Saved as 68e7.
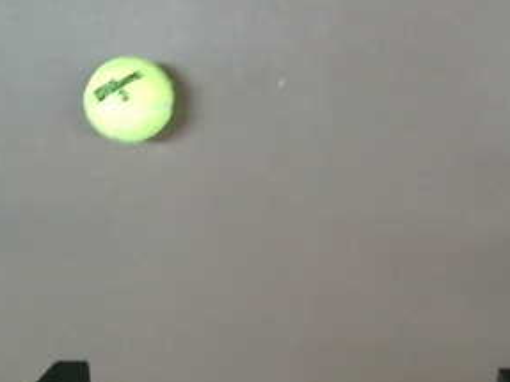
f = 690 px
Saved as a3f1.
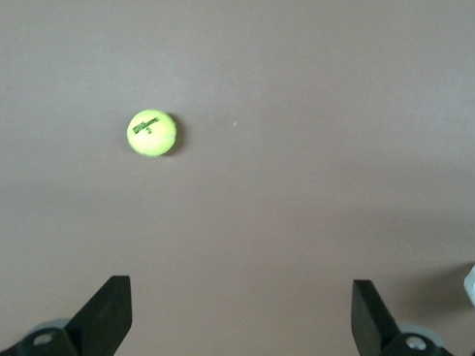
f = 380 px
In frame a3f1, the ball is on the left.
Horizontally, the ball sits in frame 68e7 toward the left.
